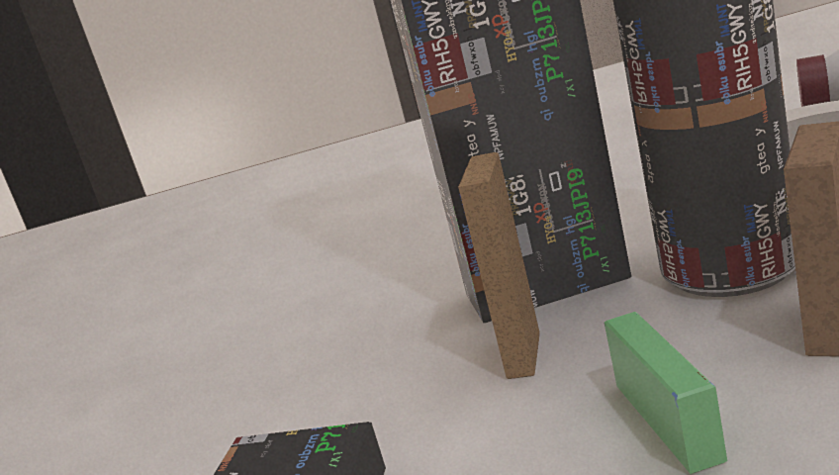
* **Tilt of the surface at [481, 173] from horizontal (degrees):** 0°
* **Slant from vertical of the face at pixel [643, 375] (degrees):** 0°
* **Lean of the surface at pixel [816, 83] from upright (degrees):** 18°
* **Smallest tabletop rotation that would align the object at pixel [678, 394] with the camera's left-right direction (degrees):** 80°
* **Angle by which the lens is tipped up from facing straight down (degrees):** 70°
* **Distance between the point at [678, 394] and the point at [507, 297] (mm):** 81 mm
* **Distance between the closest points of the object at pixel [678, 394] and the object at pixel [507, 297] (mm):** 32 mm
